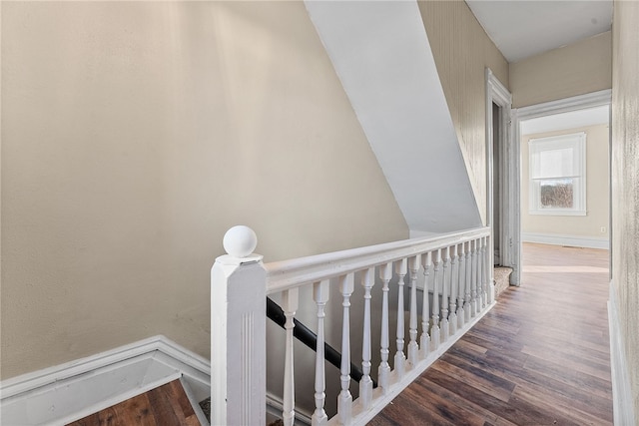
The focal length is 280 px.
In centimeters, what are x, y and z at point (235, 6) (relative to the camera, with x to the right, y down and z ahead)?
(-45, -109, 146)

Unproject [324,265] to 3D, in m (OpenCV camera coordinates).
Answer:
(0.02, 0.20, 1.02)

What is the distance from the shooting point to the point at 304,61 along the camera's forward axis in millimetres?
1825

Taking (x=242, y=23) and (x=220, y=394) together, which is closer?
(x=220, y=394)

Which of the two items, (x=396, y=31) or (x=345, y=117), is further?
(x=345, y=117)

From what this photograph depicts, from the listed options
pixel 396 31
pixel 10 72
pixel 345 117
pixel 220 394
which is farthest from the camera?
pixel 345 117

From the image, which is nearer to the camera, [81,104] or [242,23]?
[81,104]

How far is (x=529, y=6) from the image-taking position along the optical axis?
2260mm

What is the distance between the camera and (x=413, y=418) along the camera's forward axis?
1230 mm

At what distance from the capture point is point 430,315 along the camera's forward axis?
2723mm

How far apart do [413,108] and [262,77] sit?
42.0 inches

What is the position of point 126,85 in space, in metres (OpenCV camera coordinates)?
(-0.80, -0.53, 1.14)

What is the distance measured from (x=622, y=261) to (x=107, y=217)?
7.71ft

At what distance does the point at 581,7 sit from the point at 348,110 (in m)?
2.11

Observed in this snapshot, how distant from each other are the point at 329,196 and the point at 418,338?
4.98 ft

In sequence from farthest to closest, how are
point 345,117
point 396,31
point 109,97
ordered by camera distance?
1. point 345,117
2. point 396,31
3. point 109,97

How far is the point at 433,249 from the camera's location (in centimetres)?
163

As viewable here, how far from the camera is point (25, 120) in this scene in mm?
944

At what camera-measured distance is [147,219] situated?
1.19 metres

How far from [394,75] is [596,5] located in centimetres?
193

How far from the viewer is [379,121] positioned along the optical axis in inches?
85.1

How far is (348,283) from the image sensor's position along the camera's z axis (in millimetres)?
1146

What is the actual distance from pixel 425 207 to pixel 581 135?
546 cm
